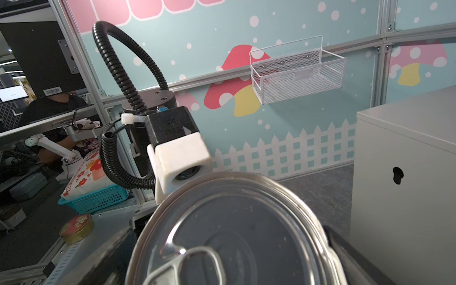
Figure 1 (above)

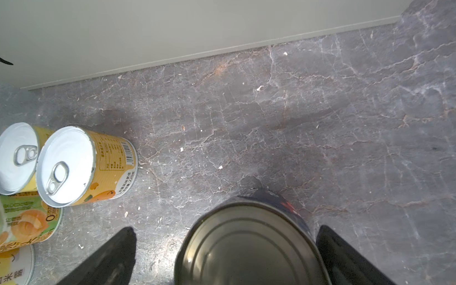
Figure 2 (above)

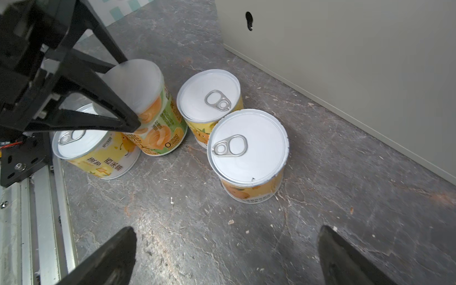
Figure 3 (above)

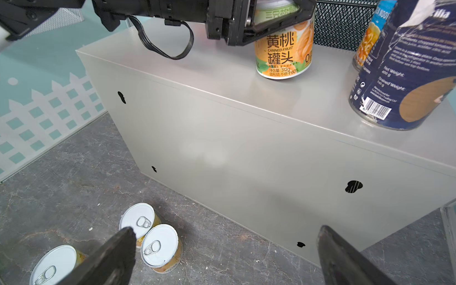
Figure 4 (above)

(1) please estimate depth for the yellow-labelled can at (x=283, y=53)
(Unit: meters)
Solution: 0.213 meters.
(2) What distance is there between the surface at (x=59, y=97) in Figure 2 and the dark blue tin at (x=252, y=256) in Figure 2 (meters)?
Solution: 0.362 meters.
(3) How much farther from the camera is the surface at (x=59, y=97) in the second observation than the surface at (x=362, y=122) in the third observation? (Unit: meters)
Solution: 0.074 meters.
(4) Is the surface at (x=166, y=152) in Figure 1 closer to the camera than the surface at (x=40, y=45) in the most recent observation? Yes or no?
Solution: Yes.
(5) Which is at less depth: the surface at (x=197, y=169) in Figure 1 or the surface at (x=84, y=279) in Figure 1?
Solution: The surface at (x=84, y=279) in Figure 1.
